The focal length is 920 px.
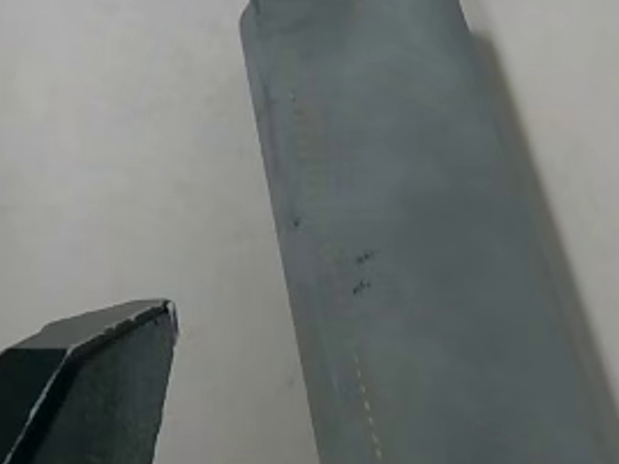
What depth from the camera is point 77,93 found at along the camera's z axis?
254 millimetres

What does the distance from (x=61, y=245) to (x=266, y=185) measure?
5.3cm

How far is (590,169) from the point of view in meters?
0.233

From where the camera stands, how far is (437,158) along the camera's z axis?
0.720ft

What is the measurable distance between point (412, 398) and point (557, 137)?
0.087 meters

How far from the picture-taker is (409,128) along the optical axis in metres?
0.224

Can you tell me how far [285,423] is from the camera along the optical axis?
0.207 m

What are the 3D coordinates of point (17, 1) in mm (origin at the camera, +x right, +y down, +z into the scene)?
(-85, -67, 270)

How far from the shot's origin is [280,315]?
0.719 feet

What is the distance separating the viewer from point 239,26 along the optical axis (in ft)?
0.845

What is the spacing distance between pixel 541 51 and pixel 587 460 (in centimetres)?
11.8

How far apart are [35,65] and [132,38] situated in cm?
2.8

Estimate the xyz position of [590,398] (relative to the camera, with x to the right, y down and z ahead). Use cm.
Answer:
(6.0, 3.6, 19.2)

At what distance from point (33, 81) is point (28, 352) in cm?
19.0

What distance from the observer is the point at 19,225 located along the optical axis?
235mm

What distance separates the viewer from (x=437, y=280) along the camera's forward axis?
0.206m

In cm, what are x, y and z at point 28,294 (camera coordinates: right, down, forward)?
(-6.8, 1.5, 22.5)
